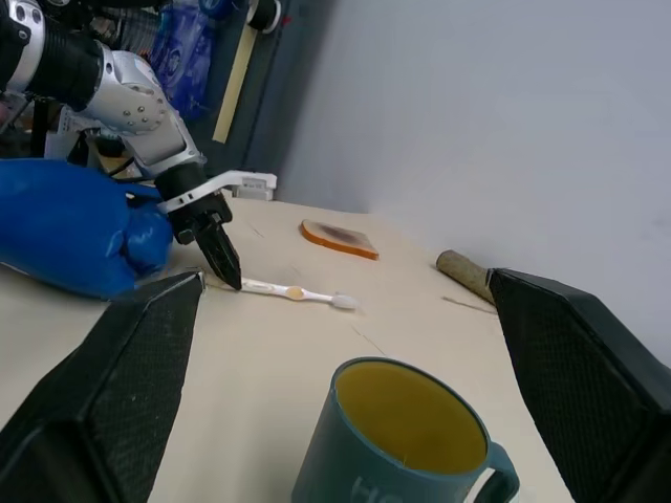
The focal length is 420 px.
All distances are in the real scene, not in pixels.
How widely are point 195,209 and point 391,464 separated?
0.291 metres

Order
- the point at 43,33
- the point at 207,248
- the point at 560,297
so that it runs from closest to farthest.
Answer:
the point at 560,297 < the point at 43,33 < the point at 207,248

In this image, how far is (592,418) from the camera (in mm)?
64

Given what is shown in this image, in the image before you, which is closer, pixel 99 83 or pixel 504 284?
pixel 504 284

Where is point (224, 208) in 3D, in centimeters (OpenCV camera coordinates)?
(-10.3, -4.0, 40.4)

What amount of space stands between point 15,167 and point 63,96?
0.233 ft

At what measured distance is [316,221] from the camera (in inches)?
29.62

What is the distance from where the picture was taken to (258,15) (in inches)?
43.00

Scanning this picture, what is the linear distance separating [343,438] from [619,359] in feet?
0.449

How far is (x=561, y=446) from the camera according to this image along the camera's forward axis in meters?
0.072

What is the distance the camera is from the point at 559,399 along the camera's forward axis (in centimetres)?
7.2

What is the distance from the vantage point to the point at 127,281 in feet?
1.110

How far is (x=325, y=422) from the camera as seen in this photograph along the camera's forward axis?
0.625 feet

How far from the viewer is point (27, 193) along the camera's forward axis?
12.38 inches

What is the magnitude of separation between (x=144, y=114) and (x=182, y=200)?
78 mm

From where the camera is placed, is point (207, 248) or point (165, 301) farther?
point (207, 248)

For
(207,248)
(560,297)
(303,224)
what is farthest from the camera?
(303,224)

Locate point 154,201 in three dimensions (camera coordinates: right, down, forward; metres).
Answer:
(-0.160, -0.043, 0.377)

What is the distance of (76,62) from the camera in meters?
0.302

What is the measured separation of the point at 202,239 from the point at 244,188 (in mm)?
69

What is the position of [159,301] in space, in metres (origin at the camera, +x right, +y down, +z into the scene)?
(-0.031, 0.010, 0.076)

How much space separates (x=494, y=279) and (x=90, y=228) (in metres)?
0.315
